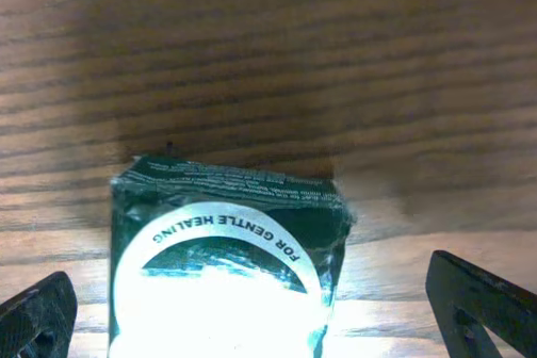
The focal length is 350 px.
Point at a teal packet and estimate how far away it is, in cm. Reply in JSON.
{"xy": [229, 232], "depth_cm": 8.7}
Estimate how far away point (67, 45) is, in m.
0.100
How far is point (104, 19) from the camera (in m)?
0.099
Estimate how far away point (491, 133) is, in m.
0.104
